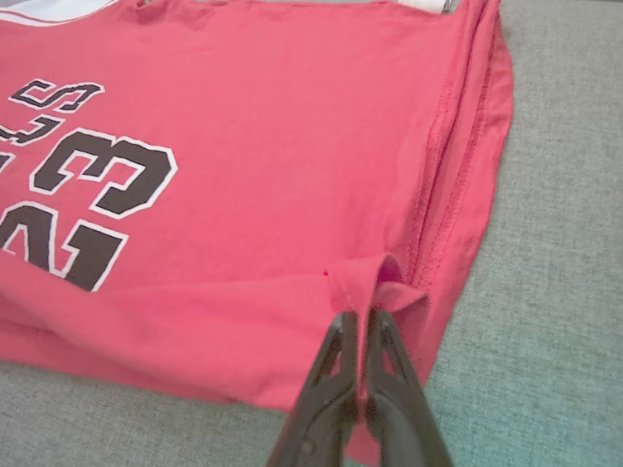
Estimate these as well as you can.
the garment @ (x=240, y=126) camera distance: 21 cm
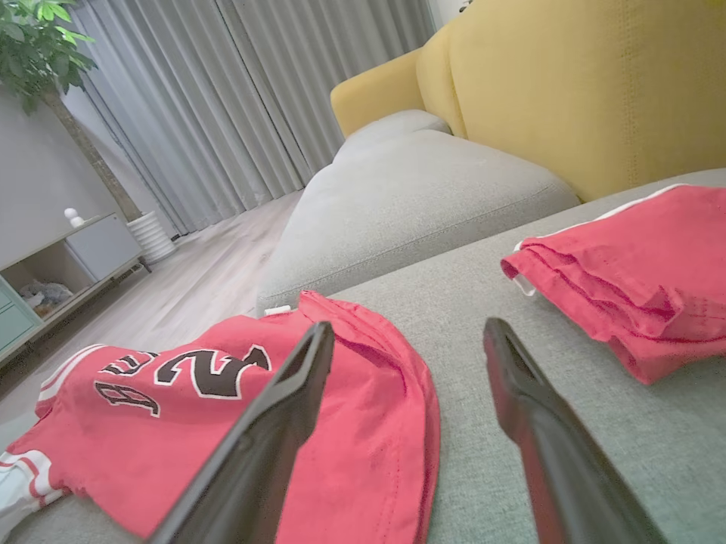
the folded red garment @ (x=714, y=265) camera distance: 16 cm
